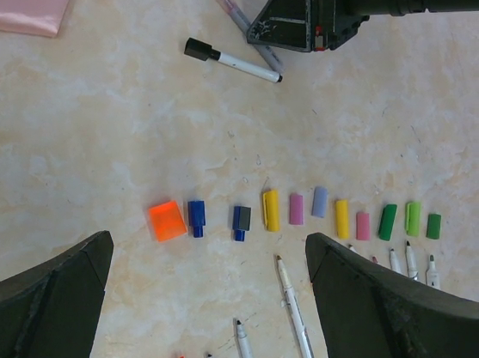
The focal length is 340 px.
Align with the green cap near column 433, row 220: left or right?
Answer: Right, judging by the image.
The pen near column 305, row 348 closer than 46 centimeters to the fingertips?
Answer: yes
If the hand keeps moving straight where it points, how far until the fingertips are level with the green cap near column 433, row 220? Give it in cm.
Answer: That'd be 16.4 centimeters.
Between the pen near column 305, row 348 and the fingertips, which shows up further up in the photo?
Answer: In the photo, the fingertips appear further up.
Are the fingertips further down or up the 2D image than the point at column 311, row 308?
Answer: In the 2D image, the fingertips appear further up.
